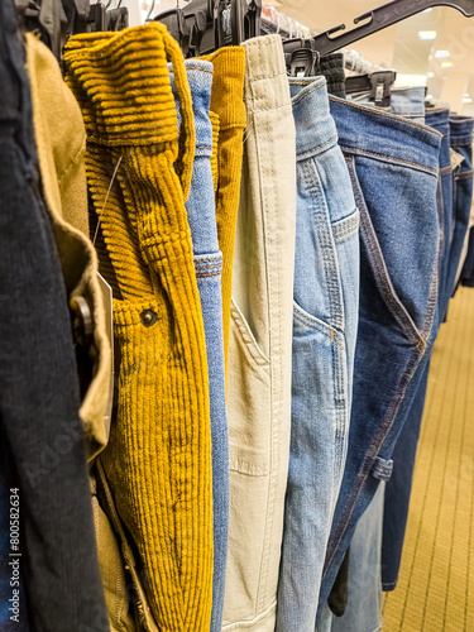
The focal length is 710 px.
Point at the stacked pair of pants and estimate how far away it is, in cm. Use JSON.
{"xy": [384, 296], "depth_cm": 101.1}
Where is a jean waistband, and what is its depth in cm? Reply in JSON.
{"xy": [386, 135], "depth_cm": 97.5}
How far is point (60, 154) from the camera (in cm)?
63.4
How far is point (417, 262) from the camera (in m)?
1.014
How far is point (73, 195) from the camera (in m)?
0.666
